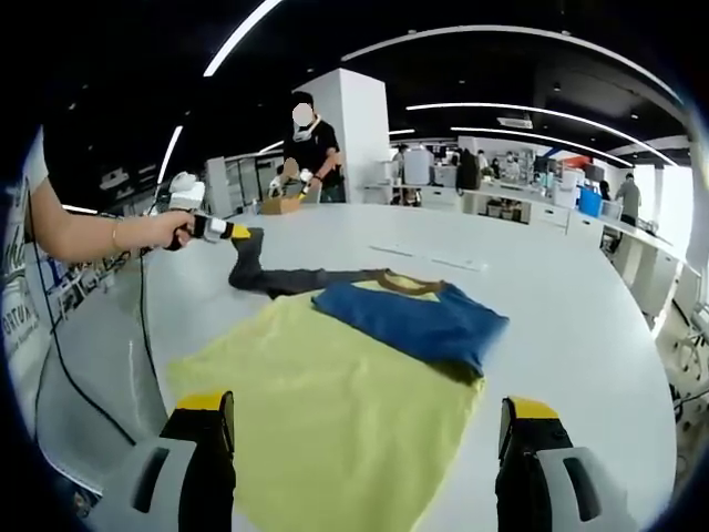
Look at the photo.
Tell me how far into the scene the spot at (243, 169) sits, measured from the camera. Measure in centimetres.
515.0 cm
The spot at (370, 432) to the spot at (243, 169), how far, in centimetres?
682.0 cm
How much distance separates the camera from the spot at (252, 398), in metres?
0.221 m
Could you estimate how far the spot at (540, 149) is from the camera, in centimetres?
373.7 cm
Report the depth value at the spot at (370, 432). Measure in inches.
7.2 in
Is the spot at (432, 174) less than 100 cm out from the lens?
nope
